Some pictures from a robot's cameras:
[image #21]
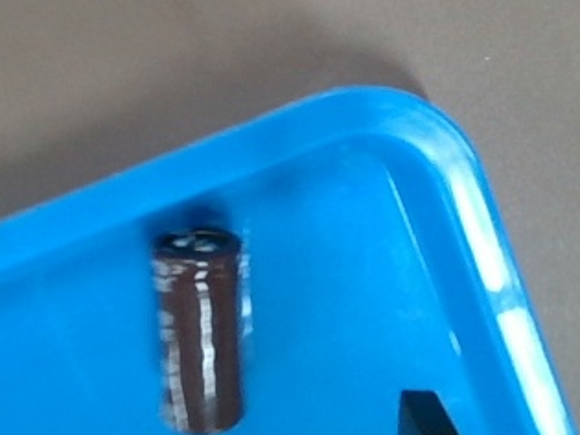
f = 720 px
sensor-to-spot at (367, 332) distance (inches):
9.9
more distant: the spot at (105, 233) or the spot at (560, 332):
spot at (560, 332)
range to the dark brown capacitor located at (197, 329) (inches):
8.7
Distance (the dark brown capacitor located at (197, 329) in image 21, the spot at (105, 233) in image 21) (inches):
1.6
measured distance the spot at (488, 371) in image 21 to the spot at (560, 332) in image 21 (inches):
1.4
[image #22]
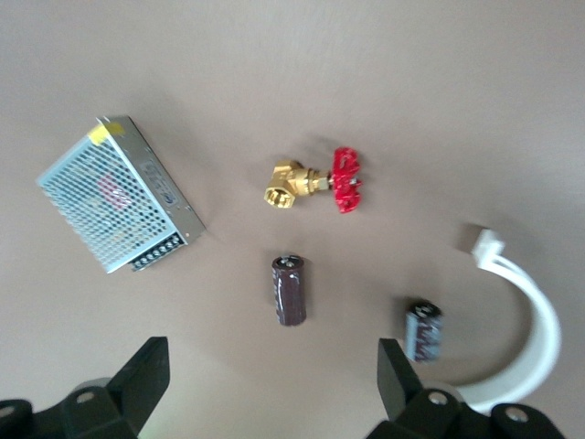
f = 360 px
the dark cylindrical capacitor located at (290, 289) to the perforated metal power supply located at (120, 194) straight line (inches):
6.9
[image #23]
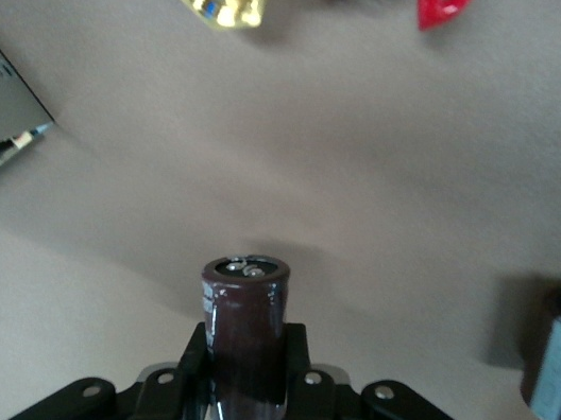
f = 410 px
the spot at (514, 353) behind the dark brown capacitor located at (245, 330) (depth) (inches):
1.8
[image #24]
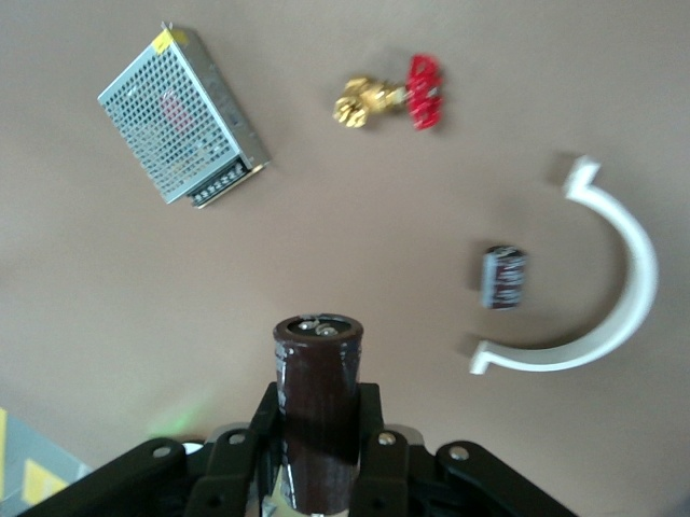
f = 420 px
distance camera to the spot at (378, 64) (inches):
12.7
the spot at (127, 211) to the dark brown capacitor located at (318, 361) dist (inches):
16.0
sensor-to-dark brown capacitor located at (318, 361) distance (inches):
5.2
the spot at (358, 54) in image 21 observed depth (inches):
8.8
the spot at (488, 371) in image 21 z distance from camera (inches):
9.3
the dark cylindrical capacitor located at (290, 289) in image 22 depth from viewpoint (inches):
12.8
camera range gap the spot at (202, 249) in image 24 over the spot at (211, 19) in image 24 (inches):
3.8
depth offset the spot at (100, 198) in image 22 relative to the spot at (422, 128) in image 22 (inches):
1.8
